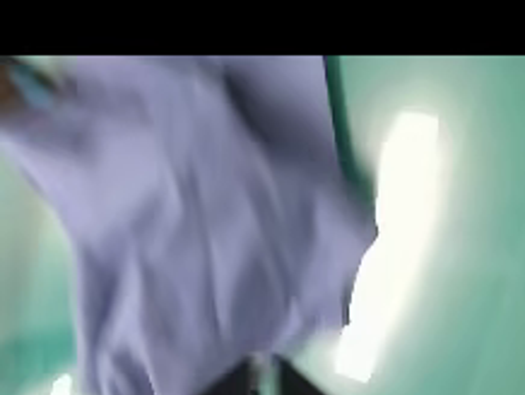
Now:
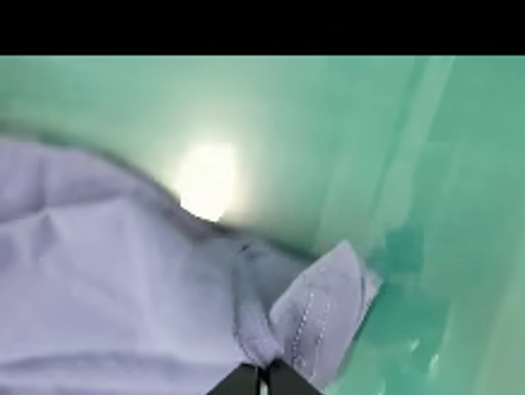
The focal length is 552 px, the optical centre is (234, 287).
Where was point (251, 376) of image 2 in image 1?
on the gripper
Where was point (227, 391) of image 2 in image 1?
on the gripper
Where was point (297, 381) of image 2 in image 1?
on the gripper
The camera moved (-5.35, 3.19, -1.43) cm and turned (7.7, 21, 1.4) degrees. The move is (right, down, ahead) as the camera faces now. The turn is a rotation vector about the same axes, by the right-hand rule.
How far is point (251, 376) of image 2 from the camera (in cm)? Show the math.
In image 1: it moves with the camera, so can't triangulate
Estimated depth ≈ 14.8 cm
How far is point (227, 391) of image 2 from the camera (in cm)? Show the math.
In image 1: it moves with the camera, so can't triangulate
Estimated depth ≈ 13.7 cm
